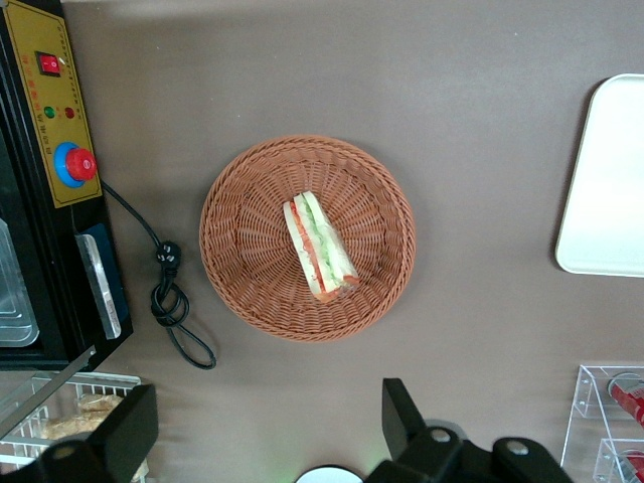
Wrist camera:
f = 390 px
[INFO] the spot at pixel <320, 146> distance from viewpoint: 0.489m
[INFO] basket pixel: <236, 266>
[INFO] sandwich (x, y): <320, 247>
[INFO] the spot at pixel <82, 224> depth (from camera): 0.531m
